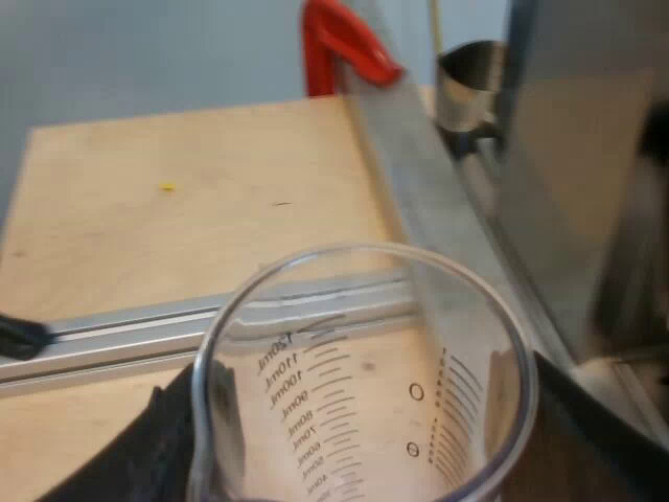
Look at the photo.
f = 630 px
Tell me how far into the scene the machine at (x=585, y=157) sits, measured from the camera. 11.1 inches.
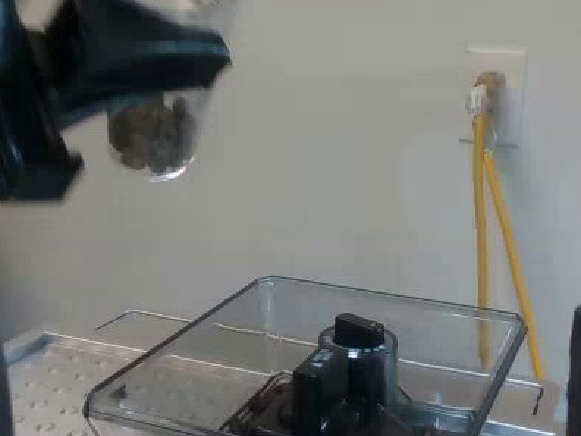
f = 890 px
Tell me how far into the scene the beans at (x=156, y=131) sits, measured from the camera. 14.8 inches.
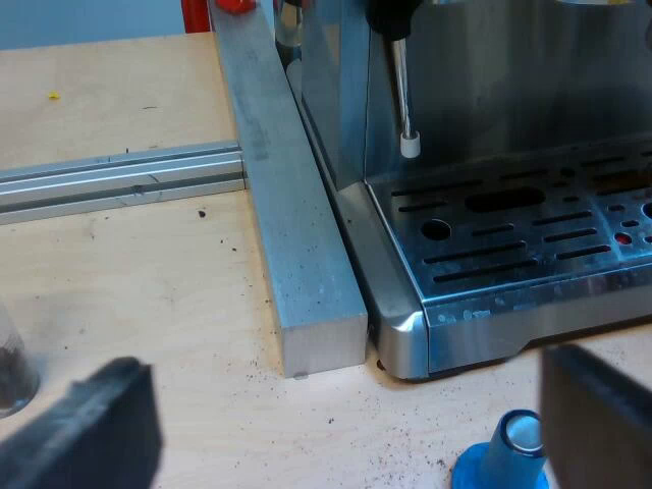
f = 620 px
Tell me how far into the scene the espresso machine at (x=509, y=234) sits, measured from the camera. 15.1 inches.
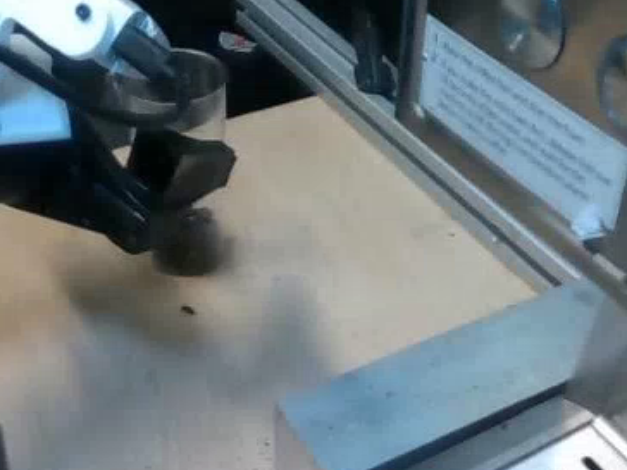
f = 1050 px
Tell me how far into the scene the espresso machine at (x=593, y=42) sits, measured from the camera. 8.0 inches.
